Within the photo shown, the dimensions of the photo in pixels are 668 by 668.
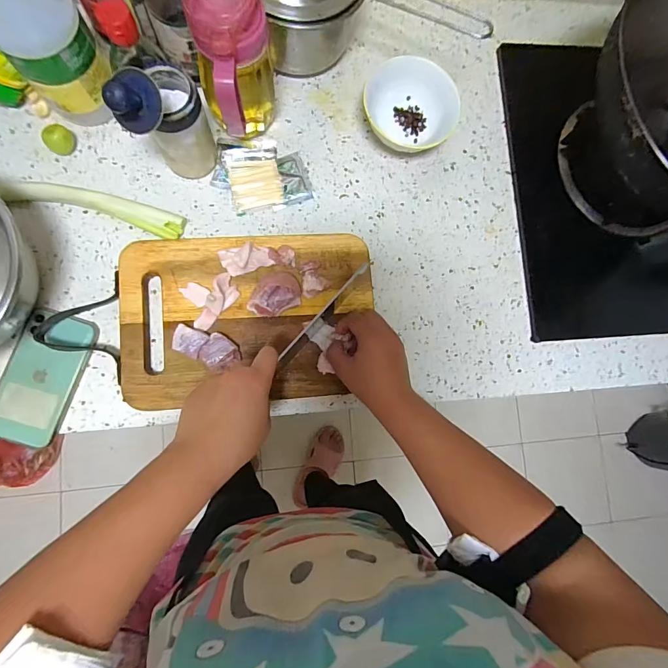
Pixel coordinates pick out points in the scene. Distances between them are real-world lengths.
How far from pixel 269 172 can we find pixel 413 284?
24.2cm

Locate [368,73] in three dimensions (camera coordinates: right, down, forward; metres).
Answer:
(0.049, -0.368, 0.523)

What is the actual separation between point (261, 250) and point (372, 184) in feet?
0.604

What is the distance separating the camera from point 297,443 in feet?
3.933

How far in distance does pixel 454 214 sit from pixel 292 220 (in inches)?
8.88

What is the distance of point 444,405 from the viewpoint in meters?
1.262

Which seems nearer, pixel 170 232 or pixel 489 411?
pixel 170 232

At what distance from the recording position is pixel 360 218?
49.9cm

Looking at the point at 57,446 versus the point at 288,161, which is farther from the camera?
the point at 57,446

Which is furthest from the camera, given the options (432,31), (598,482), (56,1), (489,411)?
(598,482)

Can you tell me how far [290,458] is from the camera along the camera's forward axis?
119.4 centimetres

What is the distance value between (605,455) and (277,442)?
1250 mm

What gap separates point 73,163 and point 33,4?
0.160 meters

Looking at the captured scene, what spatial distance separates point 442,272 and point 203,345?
32.4 centimetres

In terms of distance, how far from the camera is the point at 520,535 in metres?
0.277

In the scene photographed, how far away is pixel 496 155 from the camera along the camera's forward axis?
53.8 centimetres

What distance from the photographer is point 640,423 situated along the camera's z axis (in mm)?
1441

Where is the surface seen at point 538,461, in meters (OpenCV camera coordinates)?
(0.885, 0.553, 1.609)

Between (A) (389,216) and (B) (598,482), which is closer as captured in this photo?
(A) (389,216)

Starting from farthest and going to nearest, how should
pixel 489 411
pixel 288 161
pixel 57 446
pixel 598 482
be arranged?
pixel 598 482, pixel 489 411, pixel 57 446, pixel 288 161

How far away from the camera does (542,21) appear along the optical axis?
576mm

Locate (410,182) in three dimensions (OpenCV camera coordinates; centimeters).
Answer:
(10.5, -21.0, 51.4)

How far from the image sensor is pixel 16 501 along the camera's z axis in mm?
1244
